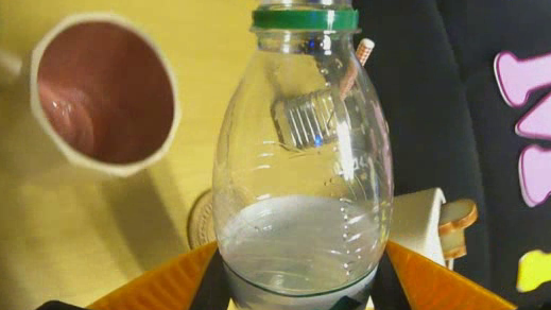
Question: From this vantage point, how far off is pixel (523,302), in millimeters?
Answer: 581 millimeters

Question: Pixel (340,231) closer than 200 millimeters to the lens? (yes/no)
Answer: yes

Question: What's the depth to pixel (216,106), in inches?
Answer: 13 inches

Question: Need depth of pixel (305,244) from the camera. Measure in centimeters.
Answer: 10 centimeters

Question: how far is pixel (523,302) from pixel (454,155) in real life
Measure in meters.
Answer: 0.46 meters

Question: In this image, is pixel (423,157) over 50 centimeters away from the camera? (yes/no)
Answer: yes

